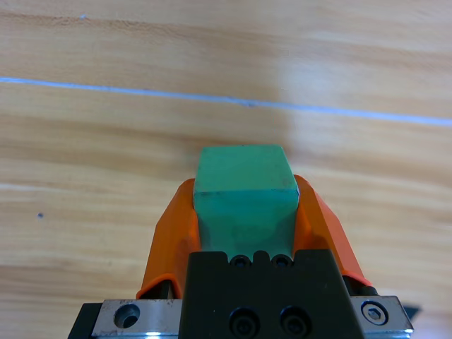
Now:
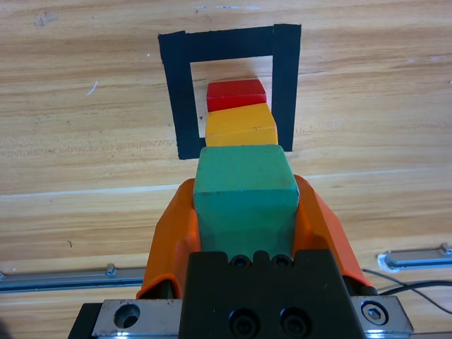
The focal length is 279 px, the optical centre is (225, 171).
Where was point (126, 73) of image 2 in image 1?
hidden
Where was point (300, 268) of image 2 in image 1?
on the gripper
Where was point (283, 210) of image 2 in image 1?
moved
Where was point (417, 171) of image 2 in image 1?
out of view
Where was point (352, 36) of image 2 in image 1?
out of view
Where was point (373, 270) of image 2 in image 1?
out of view
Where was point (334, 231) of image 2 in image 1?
on the gripper
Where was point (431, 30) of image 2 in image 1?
out of view
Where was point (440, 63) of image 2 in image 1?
out of view
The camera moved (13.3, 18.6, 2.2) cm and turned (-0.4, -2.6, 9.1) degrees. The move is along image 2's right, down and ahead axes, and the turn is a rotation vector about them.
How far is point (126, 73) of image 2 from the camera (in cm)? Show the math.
In image 1: hidden, so can't triangulate
Estimated depth ≈ 21.1 cm
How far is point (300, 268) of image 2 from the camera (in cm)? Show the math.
In image 1: it moves with the camera, so can't triangulate
Estimated depth ≈ 7.4 cm
